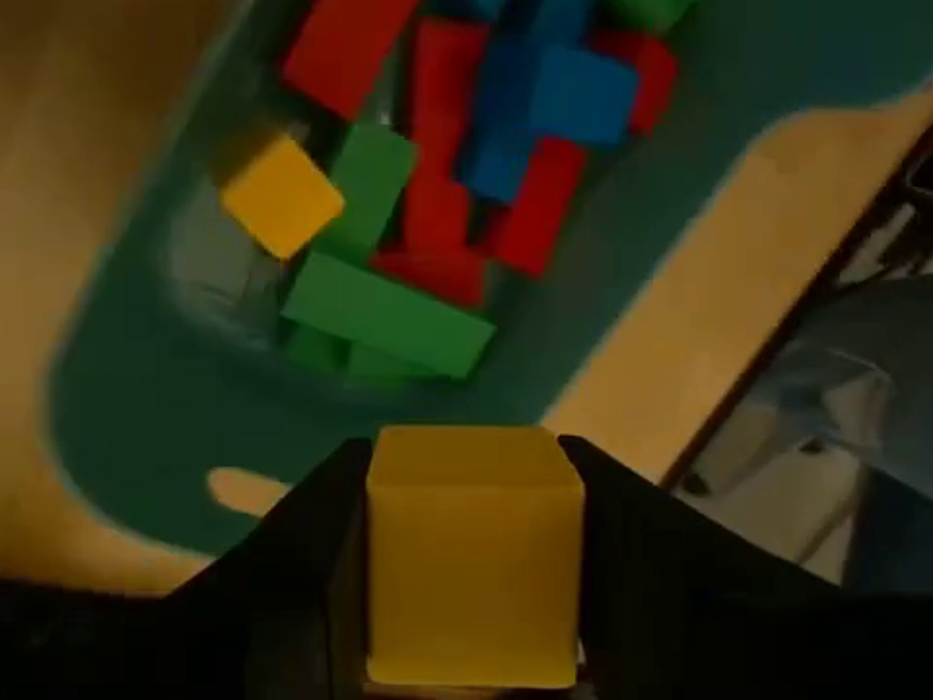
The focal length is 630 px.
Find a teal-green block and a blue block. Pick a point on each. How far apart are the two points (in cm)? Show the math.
Teal-green block: at (354, 304), depth ≈ 23.6 cm
Blue block: at (496, 154), depth ≈ 23.2 cm
Difference in the image plane ≈ 7.6 cm
Depth difference = 23.6 − 23.2 = 0.4 cm
Straight-line distance = √(difference in the image plane² + depth difference²) = √(7.6² + 0.4²) = 7.6 cm
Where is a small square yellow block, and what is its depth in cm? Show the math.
Pixel: (280, 197)
Edge pixels: (239, 223), (309, 159)
Apparent size = √((309 − 239)² + (223 − 159)²) = 95 px
Real size ≈ 2.6 cm
Depth = focal length × real size ÷ apparent size = 630 × 2.6 ÷ 95 = 17.2 cm
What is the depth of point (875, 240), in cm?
38.8
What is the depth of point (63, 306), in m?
0.244
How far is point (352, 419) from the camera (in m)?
0.262
